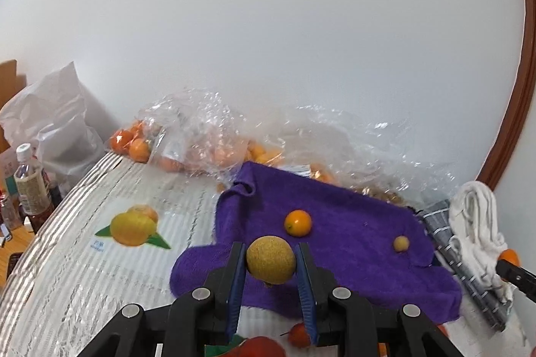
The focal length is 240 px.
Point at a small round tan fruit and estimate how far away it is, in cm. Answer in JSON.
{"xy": [271, 259], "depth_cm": 10.9}
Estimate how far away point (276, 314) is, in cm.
20.3
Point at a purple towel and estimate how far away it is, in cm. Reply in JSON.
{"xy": [350, 260], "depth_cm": 28.8}
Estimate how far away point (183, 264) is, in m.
0.188
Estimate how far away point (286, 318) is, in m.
0.202
